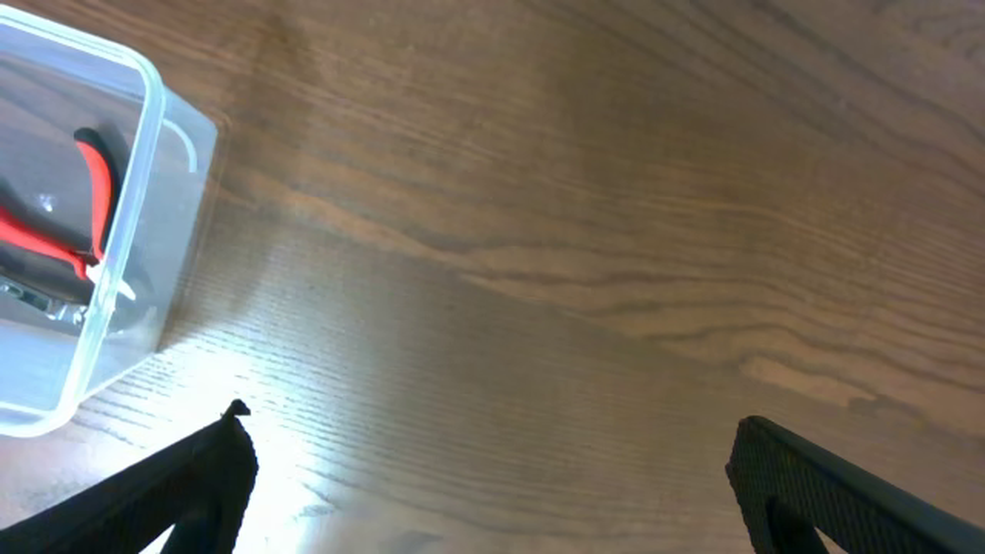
approach-axis distance from fingertips to the container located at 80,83 (cm): 25
fingertip-to-pliers located at 46,246 lateral offset (cm): 27 left
end effector lateral offset to the container (cm): 25 left
forward distance from the fingertips along the approach axis to the pliers located at 46,246 (cm): 21
